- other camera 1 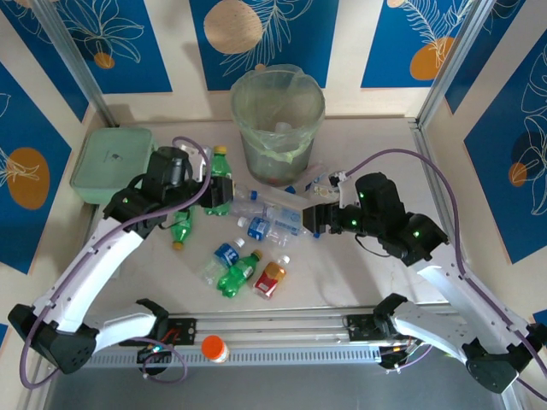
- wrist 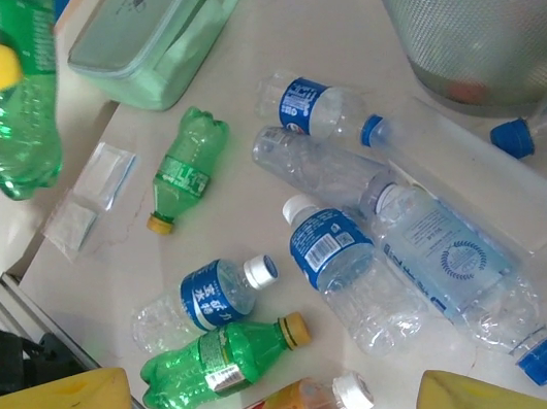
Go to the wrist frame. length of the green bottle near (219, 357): 159 millimetres
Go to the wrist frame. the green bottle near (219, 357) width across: 57 millimetres
